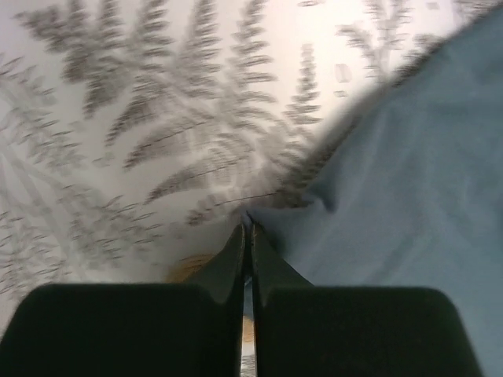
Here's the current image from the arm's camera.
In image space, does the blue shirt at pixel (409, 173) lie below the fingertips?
No
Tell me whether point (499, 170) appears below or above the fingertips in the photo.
Above
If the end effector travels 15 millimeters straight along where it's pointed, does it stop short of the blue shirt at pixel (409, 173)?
Yes
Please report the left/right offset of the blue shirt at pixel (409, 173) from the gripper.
Right: 86 millimeters
